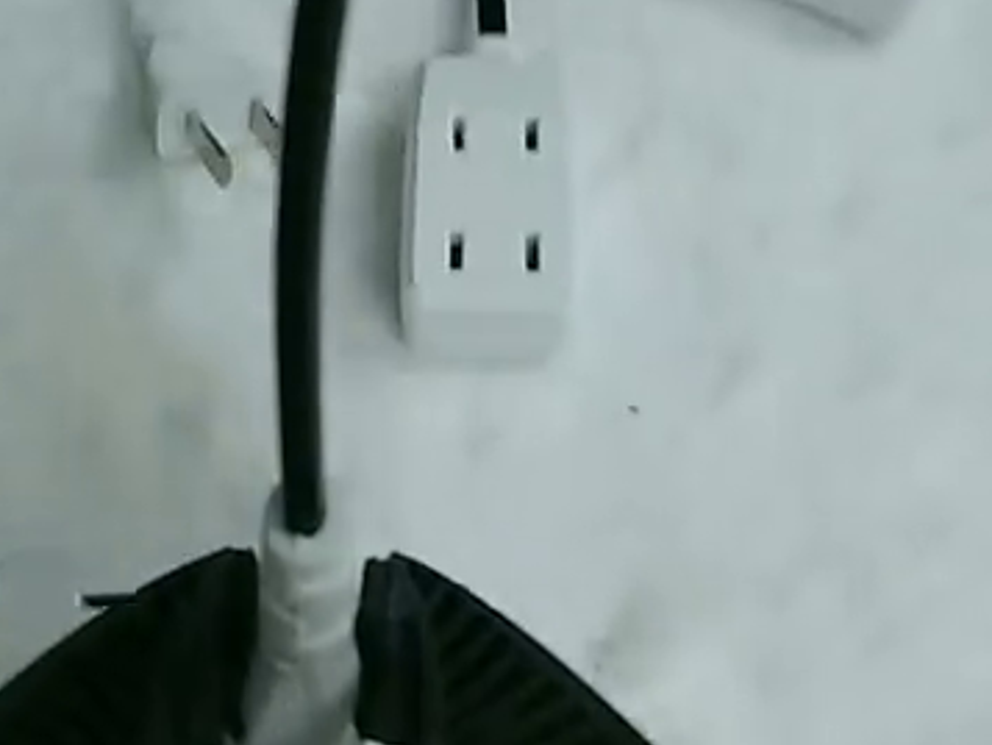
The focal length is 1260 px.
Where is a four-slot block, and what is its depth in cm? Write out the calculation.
Pixel: (484, 195)
Opposite edges: (404, 201), (568, 201)
Apparent size = 568 - 404 = 164 px
Actual size: about 2.7 cm
Distance from the camera = focal length * actual size / apparent size = 1260 * 2.7 / 164 = 20.7 cm
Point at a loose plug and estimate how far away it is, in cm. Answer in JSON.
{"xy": [207, 112], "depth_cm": 22.9}
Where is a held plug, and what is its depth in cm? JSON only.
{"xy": [287, 699], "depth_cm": 12.5}
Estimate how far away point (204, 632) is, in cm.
11.7
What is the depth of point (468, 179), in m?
0.214
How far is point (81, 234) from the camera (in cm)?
23.4
